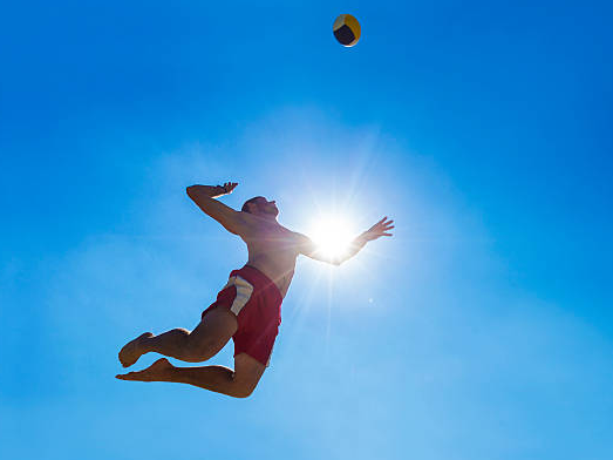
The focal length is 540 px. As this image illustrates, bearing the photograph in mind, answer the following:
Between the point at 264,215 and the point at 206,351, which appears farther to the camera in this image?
the point at 264,215

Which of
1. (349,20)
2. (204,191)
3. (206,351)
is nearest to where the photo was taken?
(206,351)

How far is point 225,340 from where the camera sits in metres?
6.26

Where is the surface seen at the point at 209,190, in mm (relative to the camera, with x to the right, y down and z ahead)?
(-1281, -518, 7176)

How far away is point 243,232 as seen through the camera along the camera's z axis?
713 centimetres

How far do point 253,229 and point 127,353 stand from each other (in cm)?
216

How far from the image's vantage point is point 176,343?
20.0ft

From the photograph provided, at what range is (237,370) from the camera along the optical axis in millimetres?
6749

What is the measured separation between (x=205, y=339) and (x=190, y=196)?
1.95 meters

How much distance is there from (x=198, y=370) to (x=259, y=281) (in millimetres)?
1341

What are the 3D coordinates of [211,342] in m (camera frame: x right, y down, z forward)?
(-1.06, 1.25, 6.09)

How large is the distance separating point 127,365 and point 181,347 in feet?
3.11

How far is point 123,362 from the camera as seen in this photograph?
6493 millimetres

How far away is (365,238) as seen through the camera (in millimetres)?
7860

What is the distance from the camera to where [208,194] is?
23.3 feet

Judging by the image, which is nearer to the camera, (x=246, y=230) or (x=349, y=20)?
(x=246, y=230)

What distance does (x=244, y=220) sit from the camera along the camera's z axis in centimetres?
712

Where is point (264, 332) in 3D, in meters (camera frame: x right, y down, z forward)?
(-0.54, 1.31, 6.93)

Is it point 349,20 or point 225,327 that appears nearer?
point 225,327

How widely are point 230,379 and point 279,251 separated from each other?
175 centimetres

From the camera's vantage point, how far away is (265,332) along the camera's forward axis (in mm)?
6949

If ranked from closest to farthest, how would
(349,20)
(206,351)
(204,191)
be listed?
(206,351), (204,191), (349,20)

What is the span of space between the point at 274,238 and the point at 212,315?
4.68 feet
